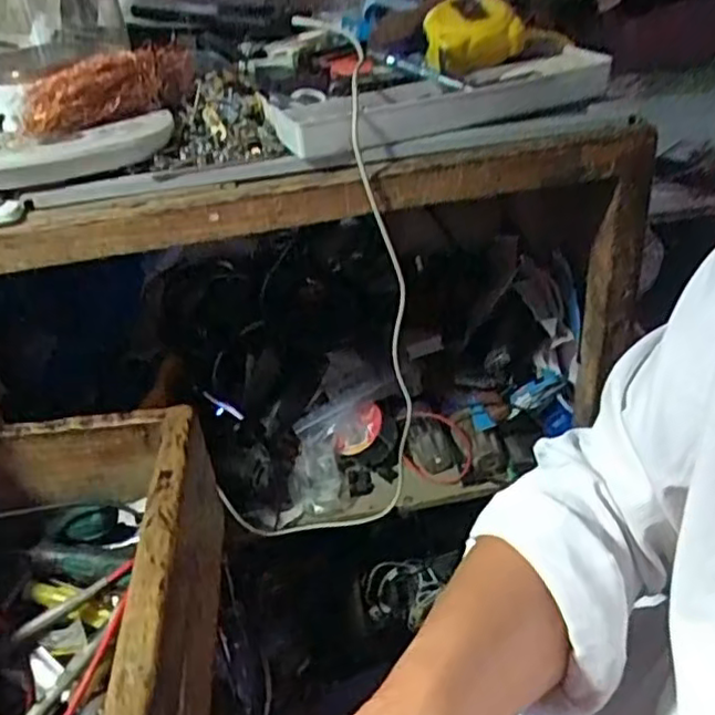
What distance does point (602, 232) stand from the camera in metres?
0.60

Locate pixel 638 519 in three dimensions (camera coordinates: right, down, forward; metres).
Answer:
(0.144, 0.083, 0.368)

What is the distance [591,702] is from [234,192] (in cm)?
40.0

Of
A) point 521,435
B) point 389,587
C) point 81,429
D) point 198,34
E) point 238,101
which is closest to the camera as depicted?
point 81,429

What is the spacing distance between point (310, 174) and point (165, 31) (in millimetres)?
276

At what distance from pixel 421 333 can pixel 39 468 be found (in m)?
0.46

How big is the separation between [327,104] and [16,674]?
449mm

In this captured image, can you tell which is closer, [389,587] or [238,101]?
[238,101]

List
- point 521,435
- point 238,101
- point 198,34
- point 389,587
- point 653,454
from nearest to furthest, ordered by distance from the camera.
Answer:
point 653,454 → point 238,101 → point 198,34 → point 521,435 → point 389,587

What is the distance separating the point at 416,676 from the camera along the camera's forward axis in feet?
0.90

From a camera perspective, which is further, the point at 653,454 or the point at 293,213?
the point at 293,213

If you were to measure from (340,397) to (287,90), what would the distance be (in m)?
0.36

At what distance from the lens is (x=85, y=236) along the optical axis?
0.53 meters

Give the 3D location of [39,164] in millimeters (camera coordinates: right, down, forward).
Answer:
(-228, -138, 513)

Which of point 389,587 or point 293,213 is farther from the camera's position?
point 389,587

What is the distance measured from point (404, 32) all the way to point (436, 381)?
387 mm

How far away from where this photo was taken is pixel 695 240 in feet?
1.96

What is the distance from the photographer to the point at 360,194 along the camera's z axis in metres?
0.54

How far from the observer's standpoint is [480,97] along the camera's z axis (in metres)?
0.55

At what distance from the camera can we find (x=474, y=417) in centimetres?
79.9

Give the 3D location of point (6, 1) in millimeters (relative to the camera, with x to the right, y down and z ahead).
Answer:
(-328, -332, 669)

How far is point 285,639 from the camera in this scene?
3.185ft

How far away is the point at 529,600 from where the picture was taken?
33.1 centimetres
